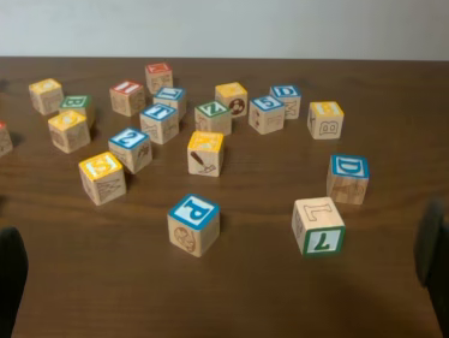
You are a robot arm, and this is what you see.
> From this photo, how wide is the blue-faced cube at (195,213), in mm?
About 42 mm
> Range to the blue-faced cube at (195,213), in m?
About 0.290 m
